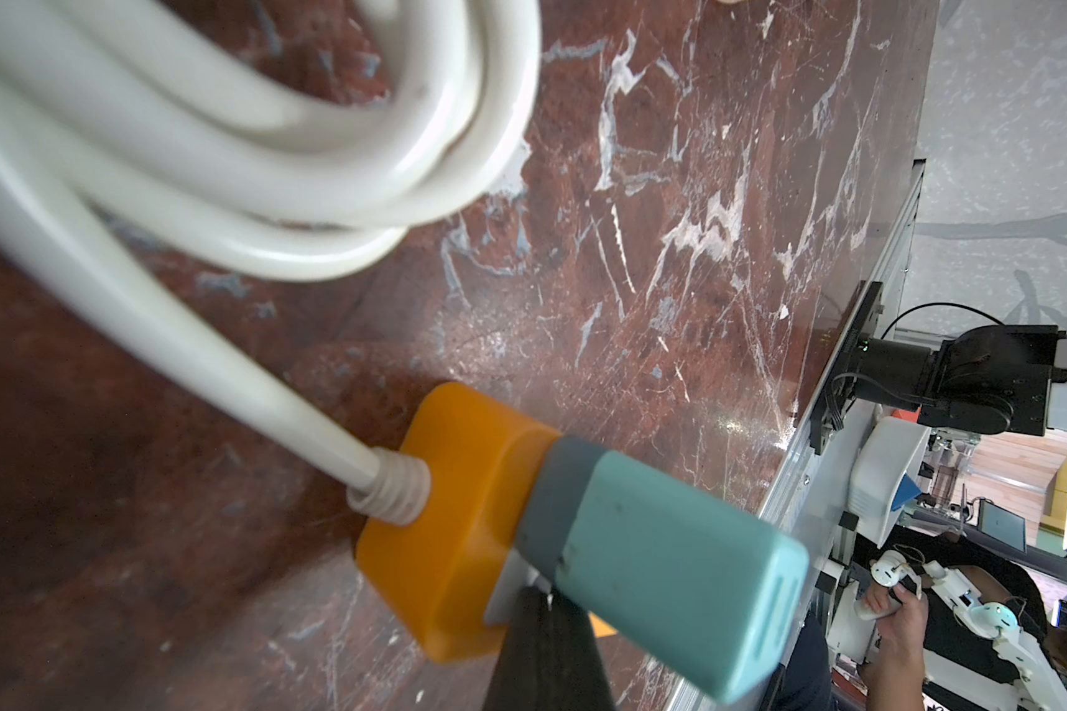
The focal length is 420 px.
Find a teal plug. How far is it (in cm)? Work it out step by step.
Pixel: (683, 570)
Endpoints: (619, 631), (702, 492)
Size in pixels = √((702 - 619)² + (631 - 492)²) = 162 px
Actual size ≈ 2.5 cm
Depth = focal length · actual size / size in pixels = 420 · 2.5 / 162 = 6.5 cm
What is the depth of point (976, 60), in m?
0.471
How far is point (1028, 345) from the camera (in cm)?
35.7
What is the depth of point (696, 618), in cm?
6.3
